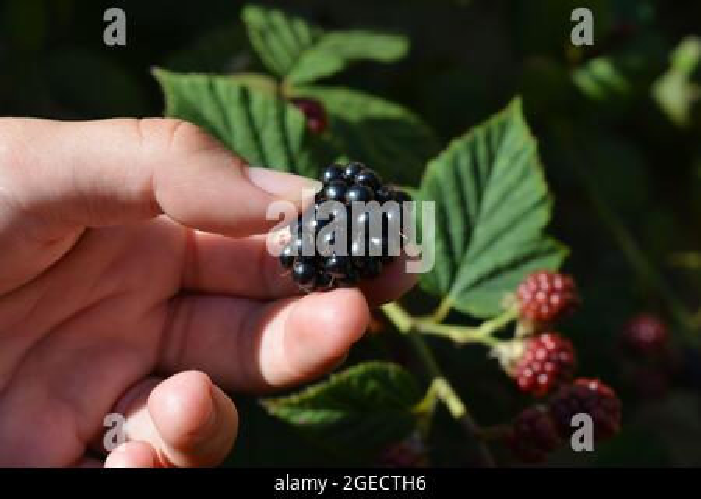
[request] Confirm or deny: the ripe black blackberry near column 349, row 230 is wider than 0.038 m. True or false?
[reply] False
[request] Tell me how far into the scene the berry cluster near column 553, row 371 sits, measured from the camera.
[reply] 0.317 m
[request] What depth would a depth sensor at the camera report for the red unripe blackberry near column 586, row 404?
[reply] 0.314 m
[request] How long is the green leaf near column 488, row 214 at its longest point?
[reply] 0.052 m
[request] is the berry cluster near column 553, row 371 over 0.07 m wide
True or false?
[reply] False
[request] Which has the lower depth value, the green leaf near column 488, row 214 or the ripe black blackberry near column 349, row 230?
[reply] The ripe black blackberry
